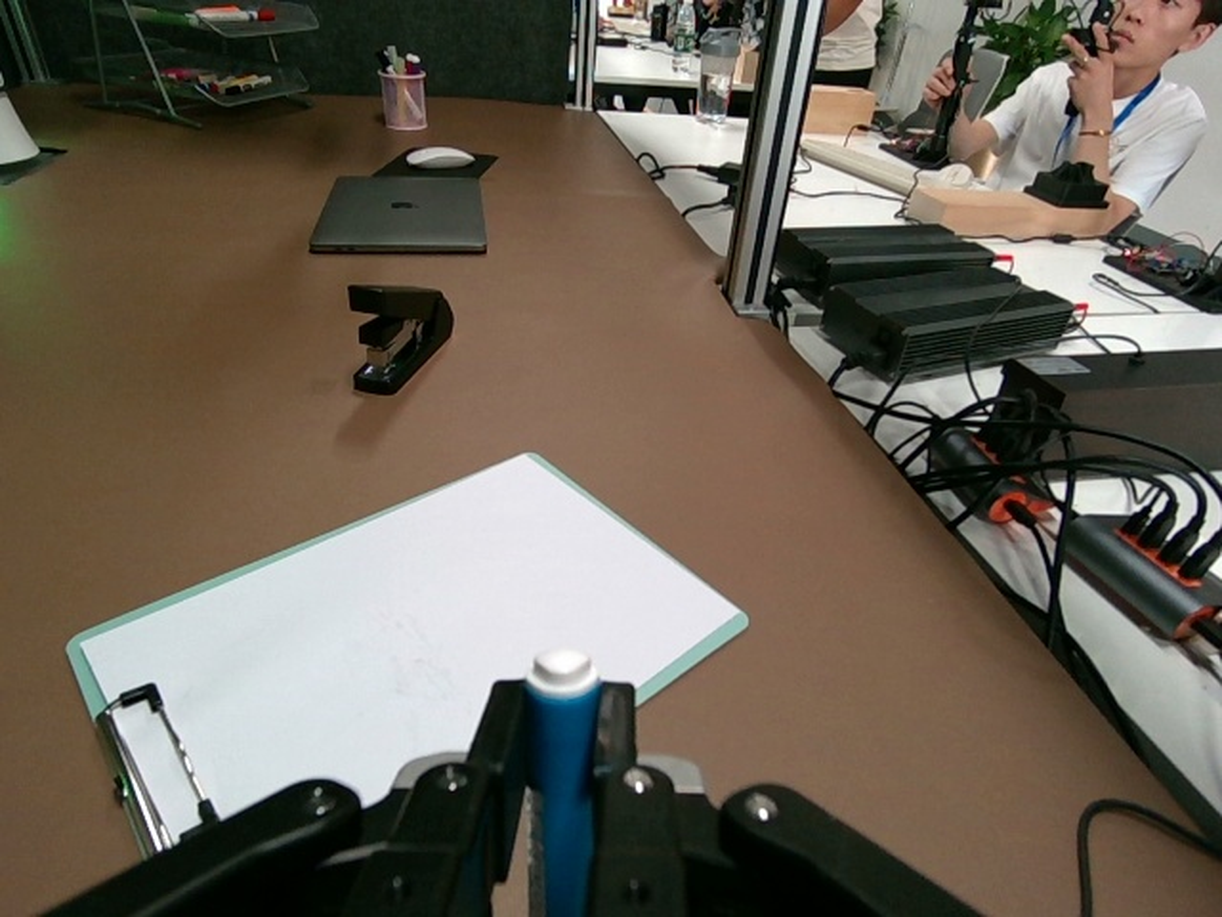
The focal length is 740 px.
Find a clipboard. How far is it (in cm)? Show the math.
Pixel: (340, 660)
Opposite edges: (113, 755), (660, 548)
Apparent size = √((660 − 113)² + (755 − 548)²) = 585 px
Actual size ≈ 30.9 cm
Distance from the camera = focal length × actual size ÷ apparent size = 740 × 30.9 ÷ 585 = 39.1 cm
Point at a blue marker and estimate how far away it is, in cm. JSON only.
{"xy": [562, 682], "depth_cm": 14.4}
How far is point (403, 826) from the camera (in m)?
0.106
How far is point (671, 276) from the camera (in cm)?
90.5
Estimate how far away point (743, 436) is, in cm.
61.5
